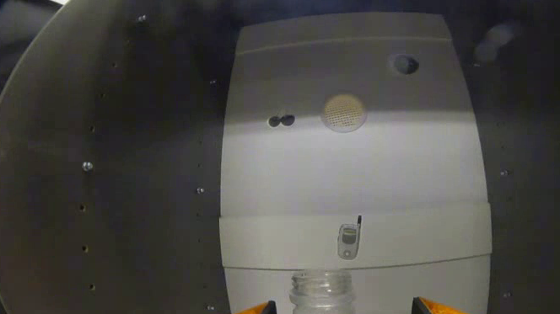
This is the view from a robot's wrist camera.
Need depth of the spot at pixel (175, 175) from the camera. Roughly is fine.
Answer: 28 cm.
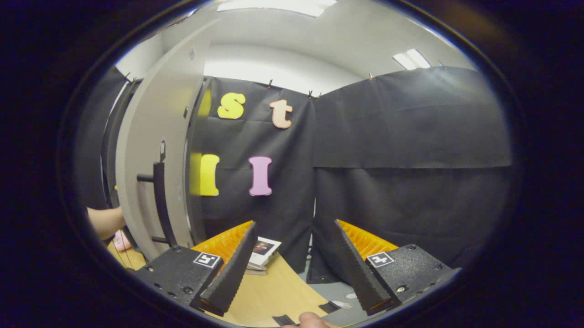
Need depth of the spot at pixel (301, 132) from the camera. Roughly is fine.
Answer: 107 cm.
